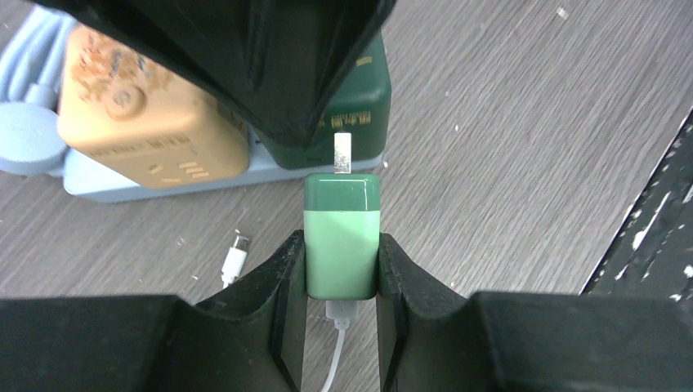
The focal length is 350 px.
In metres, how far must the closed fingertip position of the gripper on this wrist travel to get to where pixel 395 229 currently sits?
0.060

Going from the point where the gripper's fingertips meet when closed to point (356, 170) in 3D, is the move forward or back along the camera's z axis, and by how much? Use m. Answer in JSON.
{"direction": "forward", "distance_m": 0.057}

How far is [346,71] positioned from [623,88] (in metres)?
0.213

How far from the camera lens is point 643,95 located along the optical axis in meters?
0.215

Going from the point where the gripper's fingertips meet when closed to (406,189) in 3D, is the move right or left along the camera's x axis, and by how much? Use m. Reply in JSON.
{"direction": "right", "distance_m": 0.038}

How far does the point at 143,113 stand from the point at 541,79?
0.222m

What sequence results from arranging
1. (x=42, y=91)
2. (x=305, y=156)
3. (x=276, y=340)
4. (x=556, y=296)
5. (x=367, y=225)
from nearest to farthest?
1. (x=556, y=296)
2. (x=276, y=340)
3. (x=367, y=225)
4. (x=305, y=156)
5. (x=42, y=91)

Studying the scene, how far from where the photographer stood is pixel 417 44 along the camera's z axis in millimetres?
230

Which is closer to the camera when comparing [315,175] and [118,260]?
[315,175]

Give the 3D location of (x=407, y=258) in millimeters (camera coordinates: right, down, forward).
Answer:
(19, 19, 110)

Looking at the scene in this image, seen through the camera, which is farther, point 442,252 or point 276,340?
point 442,252

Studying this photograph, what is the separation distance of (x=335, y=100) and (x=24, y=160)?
0.162 metres

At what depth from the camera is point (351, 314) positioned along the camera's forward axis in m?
0.133

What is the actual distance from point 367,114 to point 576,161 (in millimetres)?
148

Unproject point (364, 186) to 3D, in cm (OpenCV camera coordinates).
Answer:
(0.6, -0.4, 12.0)

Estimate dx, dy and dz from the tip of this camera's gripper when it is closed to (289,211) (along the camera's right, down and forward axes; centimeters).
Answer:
(-3.0, -1.0, 5.6)

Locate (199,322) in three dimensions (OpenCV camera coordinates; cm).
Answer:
(-1.8, 1.5, 4.3)

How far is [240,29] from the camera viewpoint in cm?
8.4

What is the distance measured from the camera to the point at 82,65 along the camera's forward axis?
0.439 feet

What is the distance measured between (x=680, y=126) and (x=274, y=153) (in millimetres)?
240

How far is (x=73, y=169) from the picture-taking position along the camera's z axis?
0.608 ft

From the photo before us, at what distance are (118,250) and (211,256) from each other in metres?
0.055

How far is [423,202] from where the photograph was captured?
204mm

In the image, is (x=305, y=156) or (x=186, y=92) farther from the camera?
(x=305, y=156)

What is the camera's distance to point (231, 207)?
208mm

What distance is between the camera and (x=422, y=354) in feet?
0.174

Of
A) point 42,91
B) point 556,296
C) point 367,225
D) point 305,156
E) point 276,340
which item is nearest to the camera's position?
point 556,296
